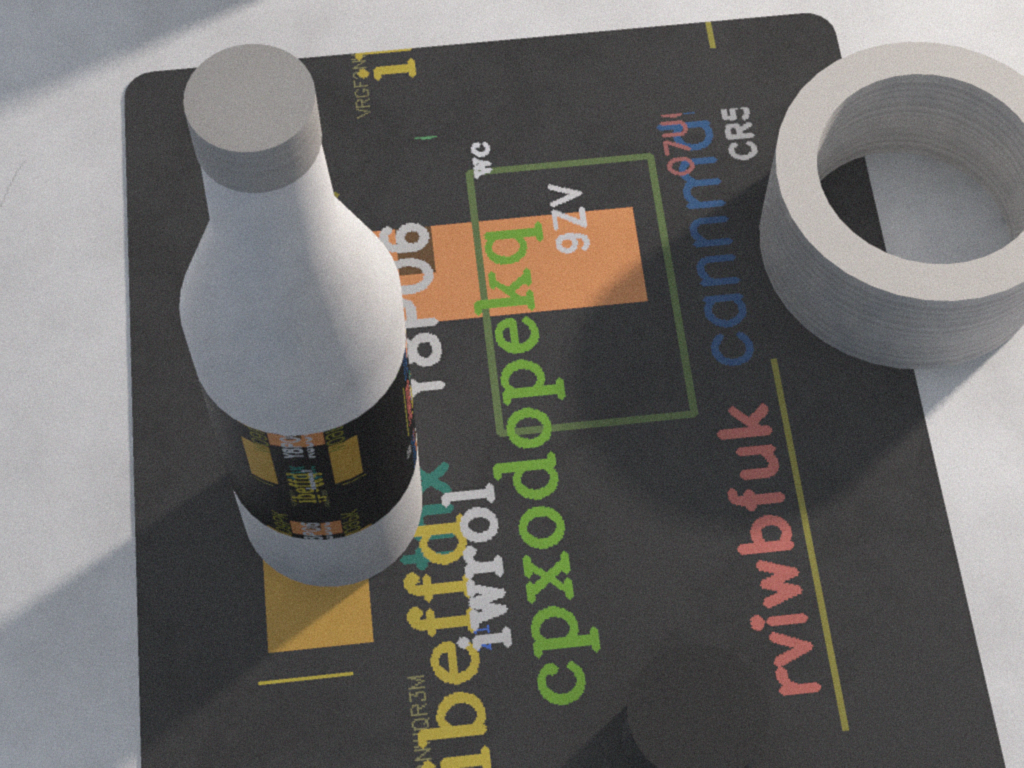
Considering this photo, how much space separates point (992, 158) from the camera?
689 millimetres

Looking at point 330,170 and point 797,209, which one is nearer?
point 797,209

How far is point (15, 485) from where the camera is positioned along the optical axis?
2.140ft

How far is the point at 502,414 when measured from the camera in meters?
0.663

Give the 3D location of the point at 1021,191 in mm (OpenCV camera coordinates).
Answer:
(178, -67, 677)

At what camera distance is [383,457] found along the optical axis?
56.9cm

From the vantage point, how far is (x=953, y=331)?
64.8 centimetres

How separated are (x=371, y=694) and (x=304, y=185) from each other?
21.7 cm

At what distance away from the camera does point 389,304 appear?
51.8 centimetres

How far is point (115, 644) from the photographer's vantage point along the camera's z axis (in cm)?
62.7

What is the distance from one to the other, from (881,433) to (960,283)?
0.061 metres

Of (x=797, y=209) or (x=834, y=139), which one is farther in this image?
(x=834, y=139)

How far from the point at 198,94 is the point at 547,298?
258mm

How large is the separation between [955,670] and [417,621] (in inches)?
6.82

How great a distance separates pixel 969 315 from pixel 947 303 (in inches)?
0.53

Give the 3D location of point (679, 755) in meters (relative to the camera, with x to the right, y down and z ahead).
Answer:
(0.050, 0.111, 0.581)

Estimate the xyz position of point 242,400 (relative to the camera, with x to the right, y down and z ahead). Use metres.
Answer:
(-0.072, 0.004, 0.519)

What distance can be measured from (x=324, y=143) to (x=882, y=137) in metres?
0.203

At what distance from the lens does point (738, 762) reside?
580mm

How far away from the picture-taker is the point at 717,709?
23.14 inches
